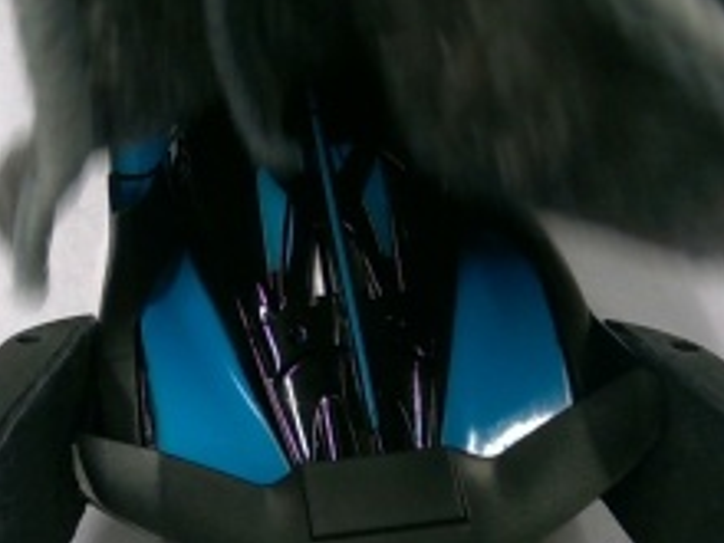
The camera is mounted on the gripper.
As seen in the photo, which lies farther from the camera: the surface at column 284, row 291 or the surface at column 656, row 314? the surface at column 656, row 314
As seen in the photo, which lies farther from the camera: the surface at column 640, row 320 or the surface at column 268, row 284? the surface at column 640, row 320
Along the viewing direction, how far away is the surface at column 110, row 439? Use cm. 7.4 centimetres
